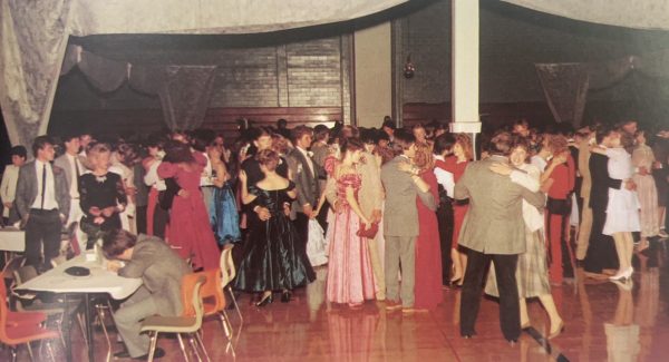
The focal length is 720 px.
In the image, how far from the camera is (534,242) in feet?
18.8

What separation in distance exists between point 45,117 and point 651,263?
6.71 m

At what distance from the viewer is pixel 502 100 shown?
14422 millimetres

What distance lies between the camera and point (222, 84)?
46.2 feet

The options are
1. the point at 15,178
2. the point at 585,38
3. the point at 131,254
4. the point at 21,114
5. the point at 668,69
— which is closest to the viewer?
the point at 131,254

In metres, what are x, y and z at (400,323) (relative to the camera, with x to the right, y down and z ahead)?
(0.57, 1.22, 6.16)

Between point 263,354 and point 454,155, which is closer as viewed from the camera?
point 263,354

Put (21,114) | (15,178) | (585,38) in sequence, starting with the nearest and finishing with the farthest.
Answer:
(21,114), (15,178), (585,38)

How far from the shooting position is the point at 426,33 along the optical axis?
46.5ft

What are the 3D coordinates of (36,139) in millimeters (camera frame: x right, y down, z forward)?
(-2684, -371, 6508)

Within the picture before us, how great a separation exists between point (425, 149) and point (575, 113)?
8451mm

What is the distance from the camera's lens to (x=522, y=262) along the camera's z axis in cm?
573

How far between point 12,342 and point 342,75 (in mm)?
10552

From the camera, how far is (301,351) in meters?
5.56

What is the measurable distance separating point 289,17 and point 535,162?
3.12 meters

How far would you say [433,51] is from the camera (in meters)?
14.2

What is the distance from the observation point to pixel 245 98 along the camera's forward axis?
14203 millimetres

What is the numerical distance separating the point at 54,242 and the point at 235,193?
309 cm

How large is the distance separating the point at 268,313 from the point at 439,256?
1656mm

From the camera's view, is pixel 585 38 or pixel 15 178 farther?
pixel 585 38

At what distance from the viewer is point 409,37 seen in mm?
14156

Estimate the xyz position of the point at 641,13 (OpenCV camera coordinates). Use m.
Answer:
(2.73, -1.48, 6.42)

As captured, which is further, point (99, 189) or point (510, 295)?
point (99, 189)
